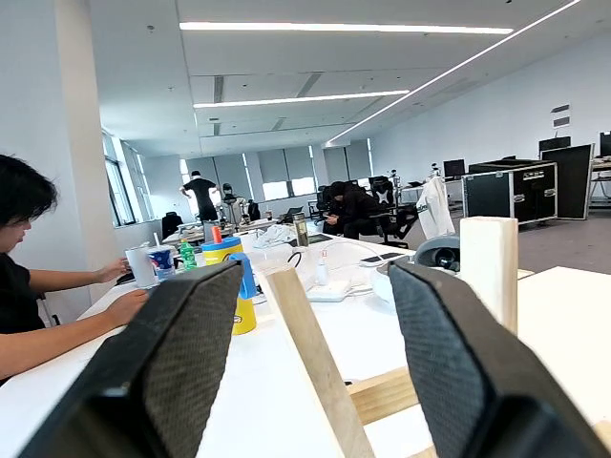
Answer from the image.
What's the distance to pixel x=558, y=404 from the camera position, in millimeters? 45 mm
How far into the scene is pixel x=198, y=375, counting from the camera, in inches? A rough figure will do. 3 in
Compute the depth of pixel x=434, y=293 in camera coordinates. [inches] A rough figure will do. 3 in
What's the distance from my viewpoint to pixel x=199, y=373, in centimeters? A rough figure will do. 7 cm
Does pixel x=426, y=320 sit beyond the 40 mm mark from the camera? yes
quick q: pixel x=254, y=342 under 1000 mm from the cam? yes
